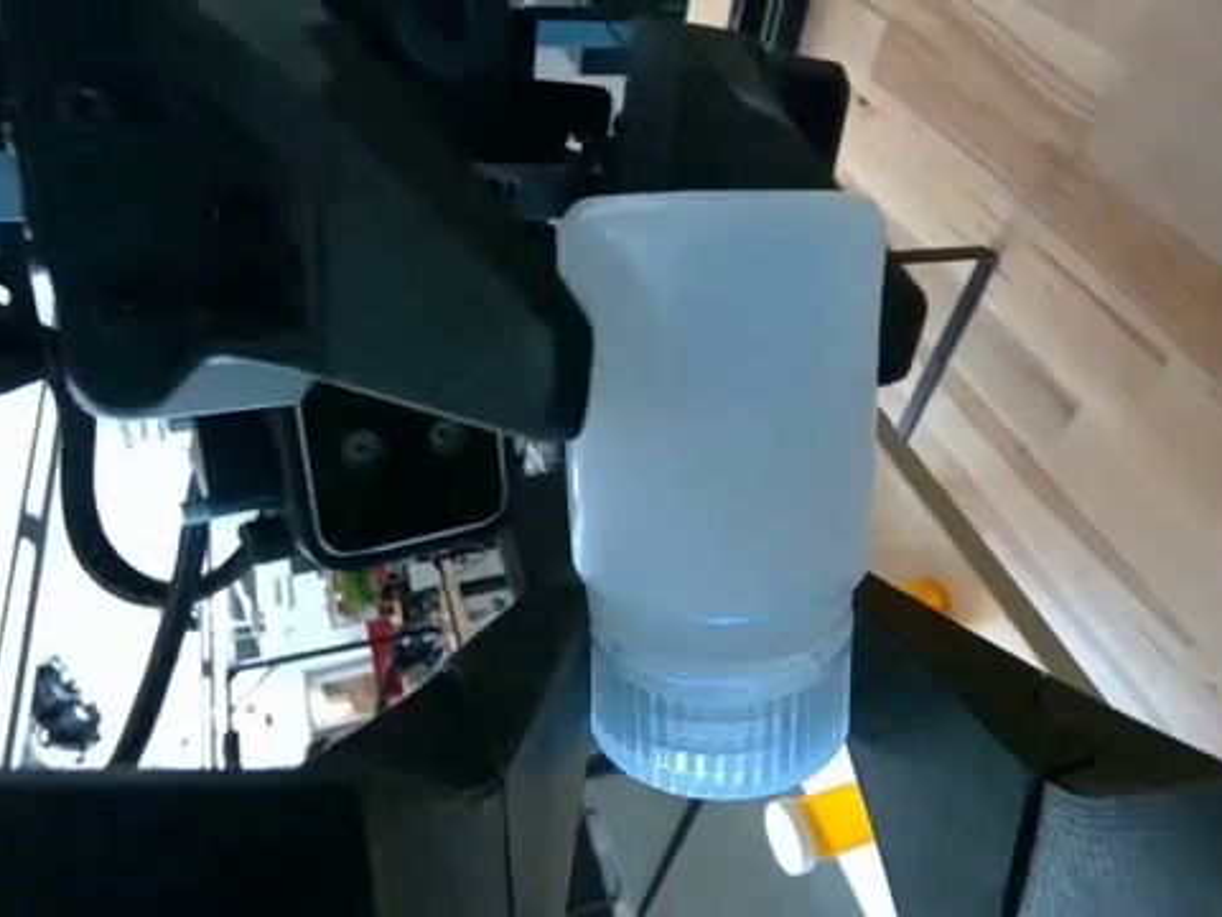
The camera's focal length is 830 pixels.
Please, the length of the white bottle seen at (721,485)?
7.0 centimeters
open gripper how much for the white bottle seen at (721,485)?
3.6 centimeters
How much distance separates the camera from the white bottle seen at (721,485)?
9.1 centimeters
